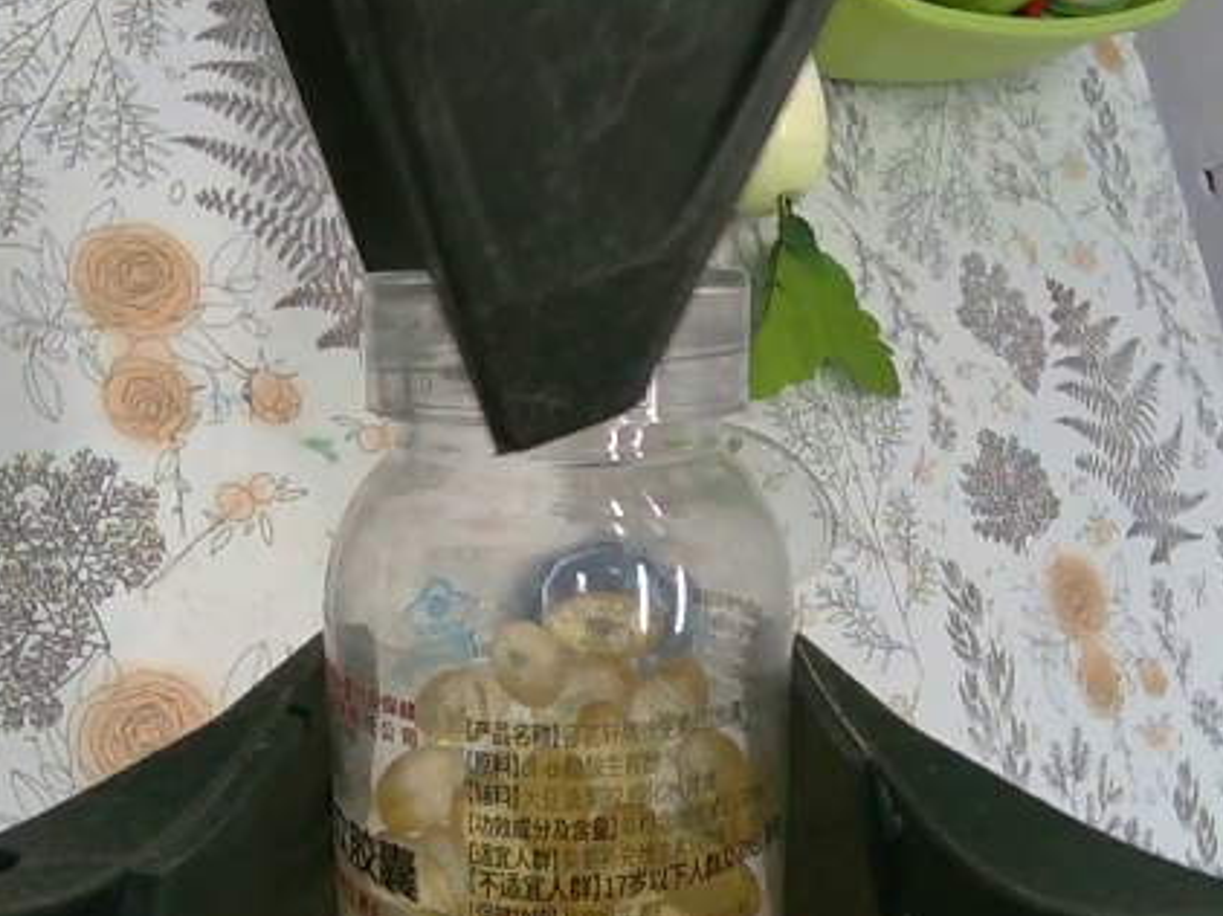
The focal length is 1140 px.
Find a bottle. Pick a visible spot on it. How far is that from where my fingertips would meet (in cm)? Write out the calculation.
Where the fingertips would meet: at (567, 655), depth ≈ 14.9 cm
Bottle: at (560, 618), depth ≈ 10.1 cm
Forward = object depth − fingertip depth = 10.1 − 14.9 = -4.8 cm
Right of the fingertips ≈ 0.0 cm
Down from the fingertips ≈ -0.9 cm
Total distance = √(forward² + right² + down²) = √((-4.8)² + 0.0² + (-0.9)²) = 4.9 cm
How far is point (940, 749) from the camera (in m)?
0.102
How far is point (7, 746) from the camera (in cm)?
31.5
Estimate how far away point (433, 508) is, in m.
0.104
